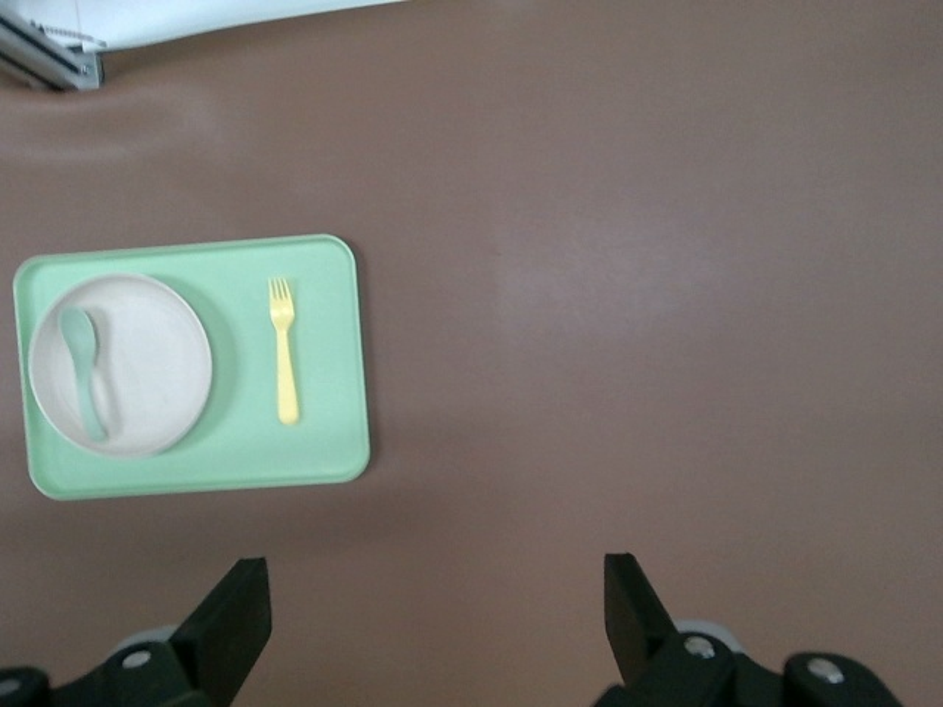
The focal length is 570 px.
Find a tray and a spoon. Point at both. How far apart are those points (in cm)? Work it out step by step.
Tray: pixel (332, 444), depth ≈ 61.6 cm
Spoon: pixel (83, 361), depth ≈ 60.6 cm
Gap in the image plane ≈ 28.0 cm
Depth gap = 61.6 - 60.6 = 1.0 cm
Straight-line distance = sqrt(gap in the image plane^2 + depth gap^2) = sqrt(28.0^2 + 1.0^2) = 28.0 cm
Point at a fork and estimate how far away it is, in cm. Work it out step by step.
Pixel: (283, 352)
Opposite edges: (279, 277), (291, 425)
Size in pixels = sqrt((291 - 279)^2 + (425 - 277)^2) = 148 px
Physical size ≈ 16.1 cm
Depth = focal length * physical size / size in pixels = 570 * 16.1 / 148 = 62.0 cm
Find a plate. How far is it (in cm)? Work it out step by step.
Pixel: (155, 370)
Opposite edges: (28, 365), (211, 365)
Size in pixels = 211 - 28 = 183 px
Physical size ≈ 19.0 cm
Depth = focal length * physical size / size in pixels = 570 * 19.0 / 183 = 59.2 cm
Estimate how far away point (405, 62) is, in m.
0.61
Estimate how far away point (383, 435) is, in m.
0.62
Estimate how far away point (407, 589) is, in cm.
62.1
